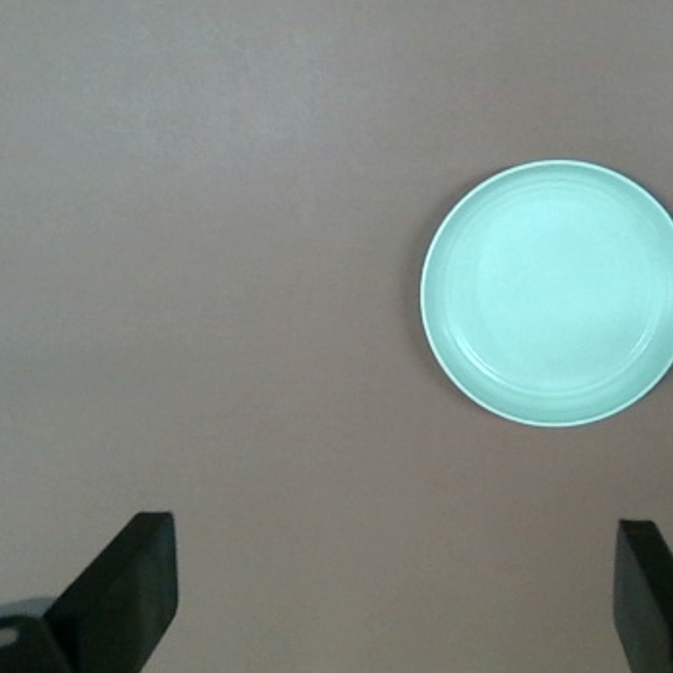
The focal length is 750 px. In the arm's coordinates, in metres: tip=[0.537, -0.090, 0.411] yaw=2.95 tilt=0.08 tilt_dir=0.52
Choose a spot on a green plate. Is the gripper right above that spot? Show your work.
Green plate: pixel (554, 294)
Going straight down, the gripper lands at: (461, 281)
Gap right in the picture: about 0.070 m
Gap up in the picture: about -0.010 m
Picture right, in the arm's axes = (cos(yaw), sin(yaw)) = (cos(2.95), sin(2.95)) = (-0.982, 0.190)
Picture up, in the arm's axes = (-sin(yaw), cos(yaw)) = (-0.190, -0.982)
Move = gap right * picture right + gap up * picture up = 0.070 * (-0.982, 0.190) + (-0.010) * (-0.190, -0.982) = (-0.067, 0.023) m
New position = tip + move = (0.537, -0.090) + (-0.067, 0.023) = (0.470, -0.067) m
Length of the move = sqrt((-0.067)^2 + 0.023^2) = 0.071 m
Lined up (within 0.02 m)? 0.071 >= 0.02, so no
